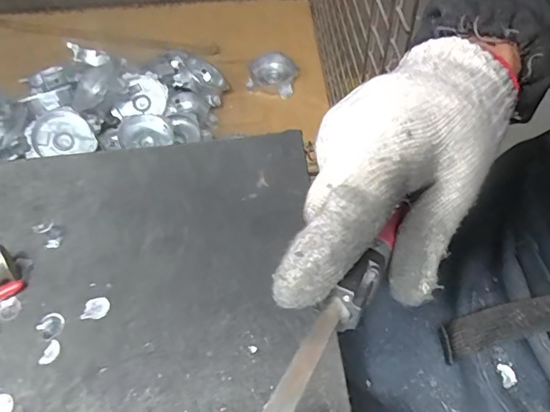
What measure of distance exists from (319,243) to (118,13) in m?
1.495

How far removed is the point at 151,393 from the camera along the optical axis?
297mm

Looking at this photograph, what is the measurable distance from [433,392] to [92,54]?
129.8 centimetres

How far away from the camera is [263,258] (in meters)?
0.344

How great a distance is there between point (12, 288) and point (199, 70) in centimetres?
107.9

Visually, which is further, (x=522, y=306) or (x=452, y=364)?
(x=452, y=364)

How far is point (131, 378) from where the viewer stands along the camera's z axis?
0.303 metres

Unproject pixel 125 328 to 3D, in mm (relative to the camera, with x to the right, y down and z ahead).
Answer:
(-96, 79, 323)

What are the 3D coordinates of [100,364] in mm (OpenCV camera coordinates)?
(-108, 98, 310)

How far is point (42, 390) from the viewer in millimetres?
303

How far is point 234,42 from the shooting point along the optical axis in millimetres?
1538

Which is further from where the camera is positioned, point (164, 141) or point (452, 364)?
point (164, 141)

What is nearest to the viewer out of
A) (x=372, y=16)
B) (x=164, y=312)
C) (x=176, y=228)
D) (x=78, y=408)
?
(x=78, y=408)

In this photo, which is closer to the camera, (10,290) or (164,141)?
(10,290)

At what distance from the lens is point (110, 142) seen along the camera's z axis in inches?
46.26

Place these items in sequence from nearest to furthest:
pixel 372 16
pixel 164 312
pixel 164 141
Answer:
pixel 164 312, pixel 372 16, pixel 164 141

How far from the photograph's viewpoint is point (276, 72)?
1.383 metres

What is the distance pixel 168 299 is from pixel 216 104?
3.399 feet

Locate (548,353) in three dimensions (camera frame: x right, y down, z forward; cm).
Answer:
(17.6, 9.5, 30.0)

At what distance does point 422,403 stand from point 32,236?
0.991 ft

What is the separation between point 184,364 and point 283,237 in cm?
10.7

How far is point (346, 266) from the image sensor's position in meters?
0.191

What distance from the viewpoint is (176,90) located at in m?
1.289
